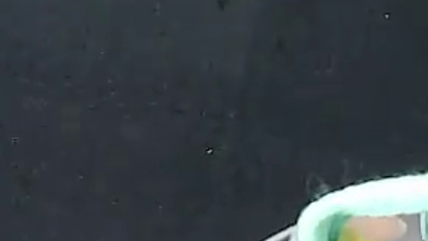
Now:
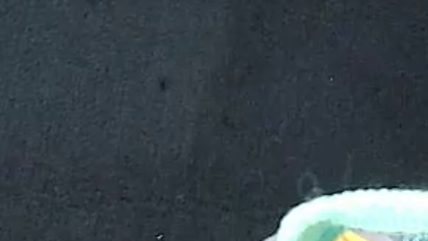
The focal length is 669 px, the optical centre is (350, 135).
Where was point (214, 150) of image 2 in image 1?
[267, 75]
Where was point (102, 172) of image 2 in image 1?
[160, 85]
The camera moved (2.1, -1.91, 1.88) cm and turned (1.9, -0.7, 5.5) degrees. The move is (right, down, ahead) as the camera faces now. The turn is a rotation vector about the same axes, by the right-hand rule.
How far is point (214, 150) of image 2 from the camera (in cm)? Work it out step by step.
Same point in image 1: (267, 75)
Lens distortion: small
Without the rotation = (267, 75) rotated by (-1.9, 0.7, -5.5) degrees = (271, 105)
Shift in x = 271 - 214 = 57 px
Pixels from centre = 271 - 350 = -79 px
Depth = (focal length · move right - pixels from centre · move ahead) / shift = (669 · 2.1 - (-79) · 1.88) / 57 = (1404.9 - (-148.52)) / 57 = 1553.42 / 57 = 27.3 cm
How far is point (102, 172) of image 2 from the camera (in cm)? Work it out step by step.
Same point in image 1: (160, 85)
Lens distortion: small
Without the rotation = (160, 85) rotated by (-1.9, 0.7, -5.5) degrees = (166, 125)
Shift in x = 166 - 102 = 64 px
Pixels from centre = 166 - 350 = -184 px
Depth = (focal length · move right - pixels from centre · move ahead) / shift = (669 · 2.1 - (-184) · 1.88) / 64 = (1404.9 - (-345.92)) / 64 = 1750.82 / 64 = 27.4 cm
